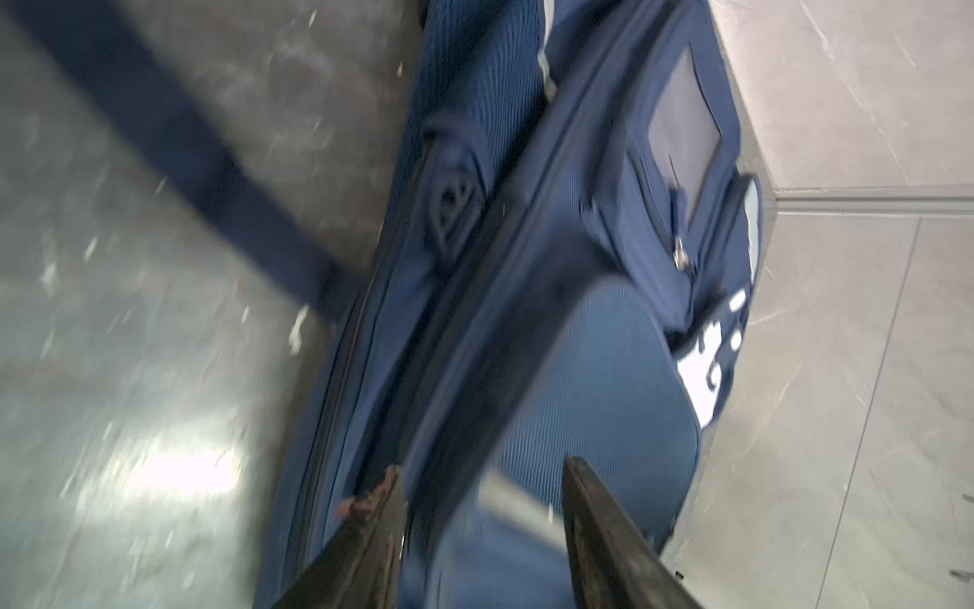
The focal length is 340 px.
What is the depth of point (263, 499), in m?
0.159
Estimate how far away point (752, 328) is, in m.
0.690
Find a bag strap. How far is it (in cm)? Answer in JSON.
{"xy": [183, 148], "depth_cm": 12.4}
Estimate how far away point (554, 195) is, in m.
0.149
